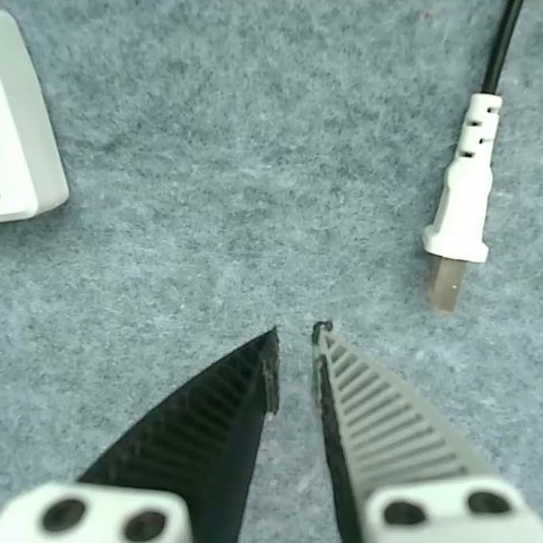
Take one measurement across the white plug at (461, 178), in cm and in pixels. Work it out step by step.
Real span ≈ 3.6 cm
Edges: (454, 260), (468, 111)
Apparent span = √((468 - 454)² + (260 - 111)²) = 150 px
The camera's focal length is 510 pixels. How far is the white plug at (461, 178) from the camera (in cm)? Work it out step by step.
Distance = focal length · real span / apparent span = 510 · 3.6 / 150 = 12.2 cm
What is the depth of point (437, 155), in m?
0.132
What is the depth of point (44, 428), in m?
0.177
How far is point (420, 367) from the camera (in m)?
0.158
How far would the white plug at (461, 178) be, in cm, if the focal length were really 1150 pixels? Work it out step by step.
Distance = focal length · real span / apparent span = 1150 · 3.6 / 150 = 27.6 cm
